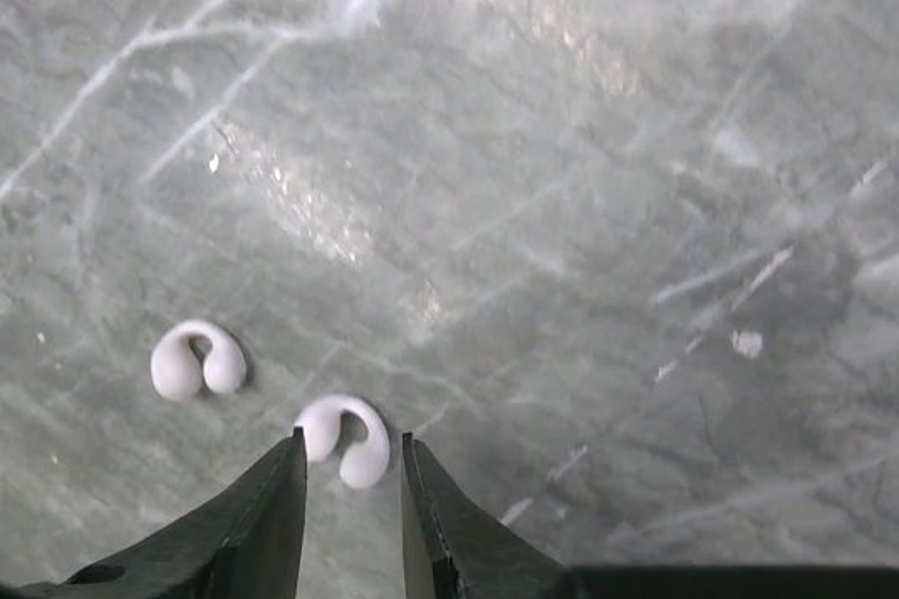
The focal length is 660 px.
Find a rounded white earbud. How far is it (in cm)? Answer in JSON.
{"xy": [364, 463], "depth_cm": 18.2}
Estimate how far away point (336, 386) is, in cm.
18.7
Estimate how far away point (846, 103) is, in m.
0.131
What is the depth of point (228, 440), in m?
0.205
